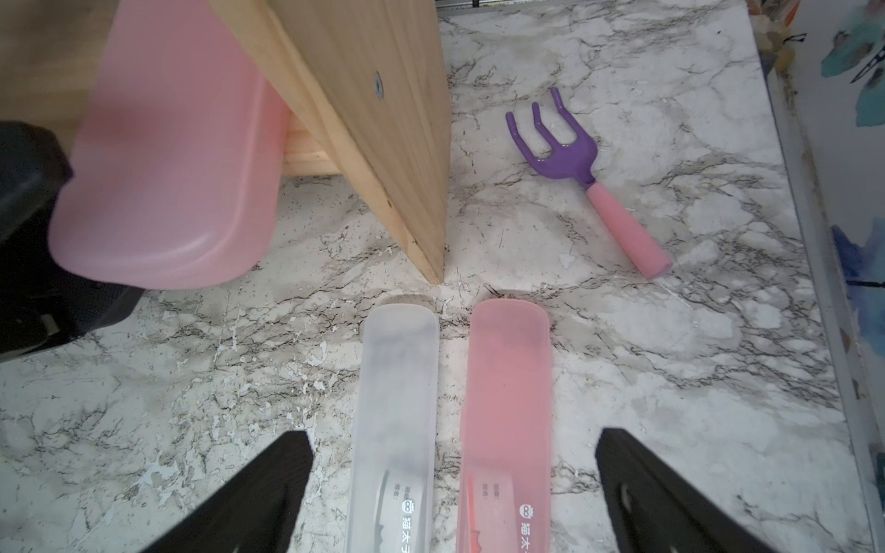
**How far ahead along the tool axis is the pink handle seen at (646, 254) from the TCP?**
0.203 m

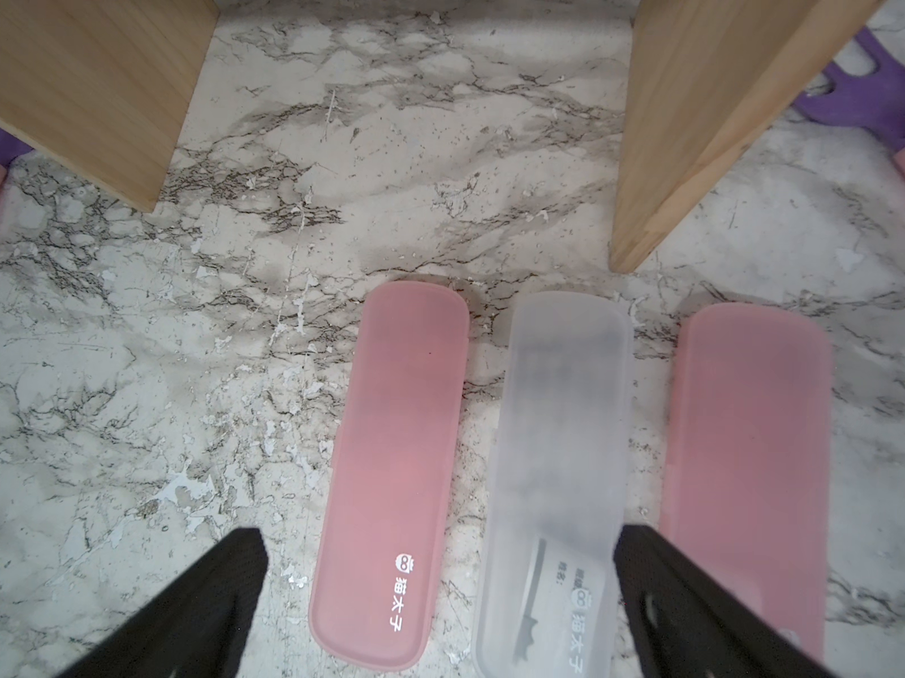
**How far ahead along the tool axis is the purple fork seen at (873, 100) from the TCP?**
0.228 m

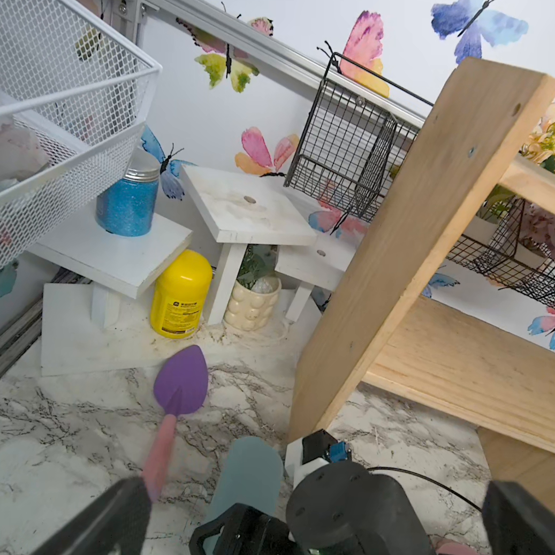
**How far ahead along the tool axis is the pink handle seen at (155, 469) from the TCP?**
0.208 m

